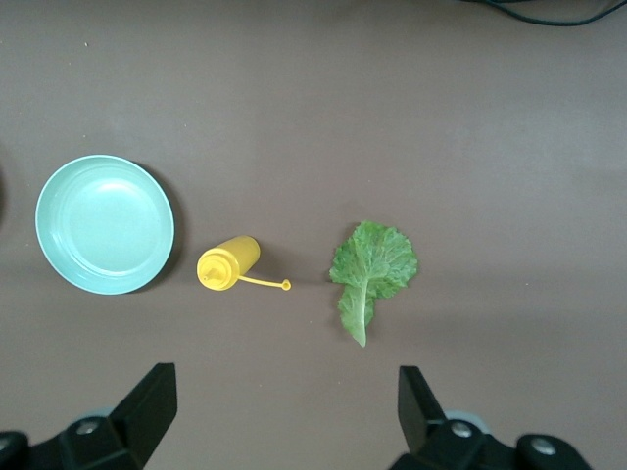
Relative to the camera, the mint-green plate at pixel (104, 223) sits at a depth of 55.0 cm.
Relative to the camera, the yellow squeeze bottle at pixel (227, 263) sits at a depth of 40.7 cm.
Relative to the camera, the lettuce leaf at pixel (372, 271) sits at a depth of 53.4 cm.
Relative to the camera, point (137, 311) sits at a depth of 57.3 cm.
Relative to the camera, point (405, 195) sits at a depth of 54.3 cm.
